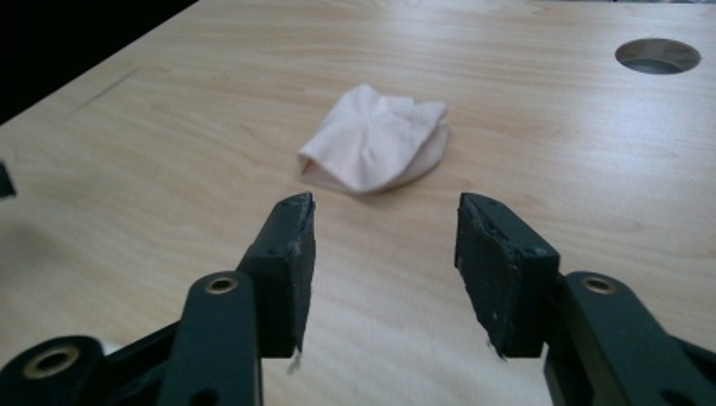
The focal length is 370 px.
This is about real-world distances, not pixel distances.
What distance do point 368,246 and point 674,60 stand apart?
0.26m

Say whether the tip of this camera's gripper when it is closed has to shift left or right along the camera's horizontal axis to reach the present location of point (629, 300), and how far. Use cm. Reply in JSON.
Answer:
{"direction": "right", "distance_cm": 3.8}

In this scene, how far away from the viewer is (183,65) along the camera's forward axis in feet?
1.31

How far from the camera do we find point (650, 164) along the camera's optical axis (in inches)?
8.00

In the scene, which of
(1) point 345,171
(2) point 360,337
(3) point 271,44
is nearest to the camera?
(2) point 360,337

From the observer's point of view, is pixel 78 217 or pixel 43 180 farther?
pixel 43 180

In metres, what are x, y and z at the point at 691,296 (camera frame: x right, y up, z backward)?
(0.143, -0.040, -0.156)

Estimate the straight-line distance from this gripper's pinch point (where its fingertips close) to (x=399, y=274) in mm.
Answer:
82

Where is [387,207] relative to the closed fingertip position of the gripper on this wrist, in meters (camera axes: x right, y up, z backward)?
(0.009, 0.004, -0.105)

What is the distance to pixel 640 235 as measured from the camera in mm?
177

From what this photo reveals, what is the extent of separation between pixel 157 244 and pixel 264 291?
0.19 m

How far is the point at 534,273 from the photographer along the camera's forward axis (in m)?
0.07

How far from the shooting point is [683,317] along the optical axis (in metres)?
0.15

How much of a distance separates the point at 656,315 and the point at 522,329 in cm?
12.6

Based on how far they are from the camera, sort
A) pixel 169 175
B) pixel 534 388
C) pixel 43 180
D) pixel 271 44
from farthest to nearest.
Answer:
pixel 271 44
pixel 43 180
pixel 169 175
pixel 534 388

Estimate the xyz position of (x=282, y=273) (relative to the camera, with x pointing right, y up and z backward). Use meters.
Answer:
(-0.015, -0.014, -0.074)

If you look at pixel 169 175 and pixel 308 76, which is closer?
pixel 169 175

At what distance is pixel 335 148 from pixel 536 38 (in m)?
0.21

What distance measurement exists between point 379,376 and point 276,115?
8.64 inches

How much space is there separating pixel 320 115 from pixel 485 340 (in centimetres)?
20.3

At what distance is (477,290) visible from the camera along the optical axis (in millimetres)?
85

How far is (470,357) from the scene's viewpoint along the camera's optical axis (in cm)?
15.6

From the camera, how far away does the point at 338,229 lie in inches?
8.42

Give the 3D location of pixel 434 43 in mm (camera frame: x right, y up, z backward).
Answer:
(71, 145, -333)

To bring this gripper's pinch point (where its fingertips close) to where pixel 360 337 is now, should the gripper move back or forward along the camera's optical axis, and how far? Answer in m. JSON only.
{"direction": "forward", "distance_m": 0.058}

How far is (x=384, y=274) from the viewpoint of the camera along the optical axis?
0.19 meters

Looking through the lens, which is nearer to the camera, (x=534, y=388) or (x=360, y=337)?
(x=534, y=388)
